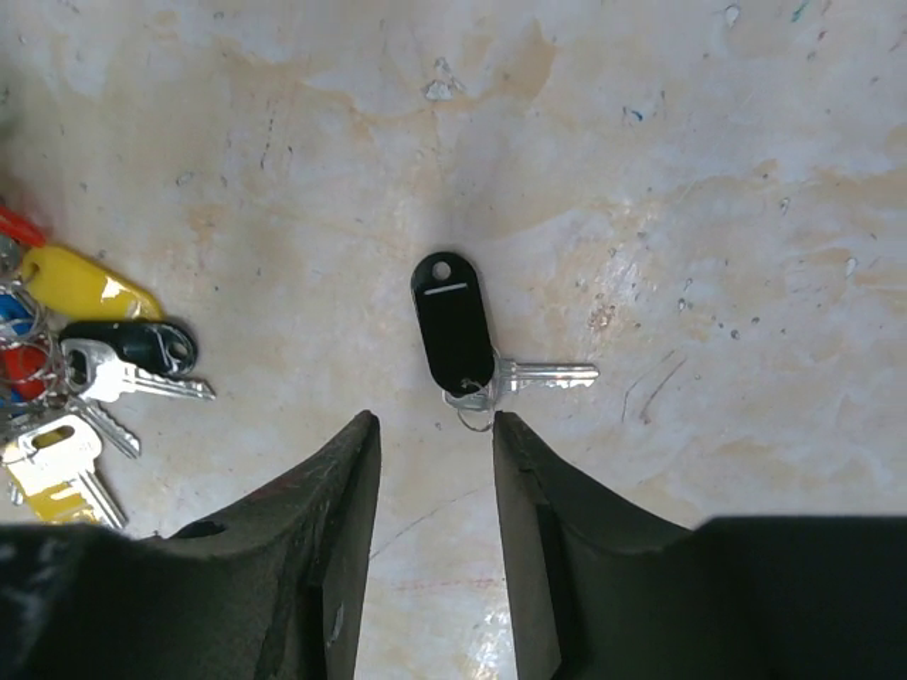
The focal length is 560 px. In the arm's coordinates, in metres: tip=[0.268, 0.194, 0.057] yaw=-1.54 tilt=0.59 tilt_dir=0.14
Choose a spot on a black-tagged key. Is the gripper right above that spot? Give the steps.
Black-tagged key: pixel (445, 282)
Where the gripper would land: (450, 369)
Error right in the picture ≈ -0.002 m
Error up in the picture ≈ 0.029 m
Picture right, in the arm's axes = (cos(yaw), sin(yaw)) = (cos(-1.54), sin(-1.54)) = (0.031, -1.000)
Picture up, in the arm's axes = (-sin(yaw), cos(yaw)) = (1.000, 0.031)
Move = error right × picture right + error up × picture up = -0.002 × (0.031, -1.000) + 0.029 × (1.000, 0.031) = (0.029, 0.003) m
New position = tip + move = (0.268, 0.194) + (0.029, 0.003) = (0.297, 0.197) m
Length of the move = √(0.029² + 0.003²) = 0.029 m
Lined up (within 0.02 m)? 0.029 ≥ 0.02, so no
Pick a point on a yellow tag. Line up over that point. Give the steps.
Yellow tag: pixel (64, 282)
Where the gripper would land: (450, 369)
Error right in the picture ≈ -0.132 m
Error up in the picture ≈ 0.027 m
Picture right, in the arm's axes = (cos(yaw), sin(yaw)) = (cos(-1.54), sin(-1.54)) = (0.031, -1.000)
Picture up, in the arm's axes = (-sin(yaw), cos(yaw)) = (1.000, 0.031)
Move = error right × picture right + error up × picture up = -0.132 × (0.031, -1.000) + 0.027 × (1.000, 0.031) = (0.023, 0.133) m
New position = tip + move = (0.268, 0.194) + (0.023, 0.133) = (0.291, 0.327) m
Length of the move = √(0.023² + 0.133²) = 0.135 m
Already lined up (within 0.02 m)? 0.135 ≥ 0.02, so no
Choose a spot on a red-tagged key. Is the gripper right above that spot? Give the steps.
Red-tagged key: pixel (17, 227)
Where the gripper would land: (450, 369)
Error right in the picture ≈ -0.143 m
Error up in the picture ≈ 0.045 m
Picture right, in the arm's axes = (cos(yaw), sin(yaw)) = (cos(-1.54), sin(-1.54)) = (0.031, -1.000)
Picture up, in the arm's axes = (-sin(yaw), cos(yaw)) = (1.000, 0.031)
Move = error right × picture right + error up × picture up = -0.143 × (0.031, -1.000) + 0.045 × (1.000, 0.031) = (0.041, 0.144) m
New position = tip + move = (0.268, 0.194) + (0.041, 0.144) = (0.309, 0.338) m
Length of the move = √(0.041² + 0.144²) = 0.150 m
Lined up (within 0.02 m)? 0.150 ≥ 0.02, so no
